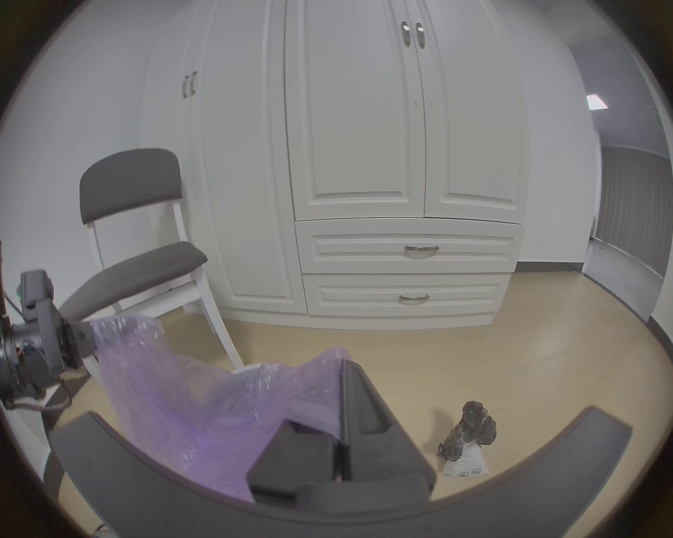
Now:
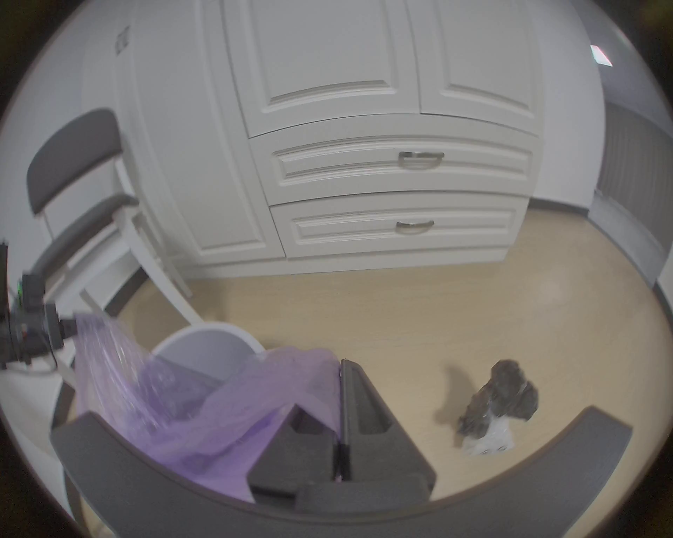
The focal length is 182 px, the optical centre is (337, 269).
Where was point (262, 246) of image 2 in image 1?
[289, 302]
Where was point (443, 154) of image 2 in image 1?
[438, 248]
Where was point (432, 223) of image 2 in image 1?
[428, 297]
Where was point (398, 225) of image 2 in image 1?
[400, 297]
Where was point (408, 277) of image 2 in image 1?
[407, 339]
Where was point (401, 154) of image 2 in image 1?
[406, 248]
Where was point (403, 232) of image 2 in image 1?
[404, 303]
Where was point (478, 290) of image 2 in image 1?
[464, 350]
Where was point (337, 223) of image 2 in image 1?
[353, 293]
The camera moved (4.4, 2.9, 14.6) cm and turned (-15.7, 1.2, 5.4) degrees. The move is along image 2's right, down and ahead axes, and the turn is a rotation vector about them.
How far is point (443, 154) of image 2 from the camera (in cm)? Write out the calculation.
Match in image 1: (438, 248)
Lens distortion: too large to triangulate
Estimated depth ≈ 34.4 cm
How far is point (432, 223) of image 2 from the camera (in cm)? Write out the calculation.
Match in image 1: (428, 297)
Lens distortion: too large to triangulate
Estimated depth ≈ 46.7 cm
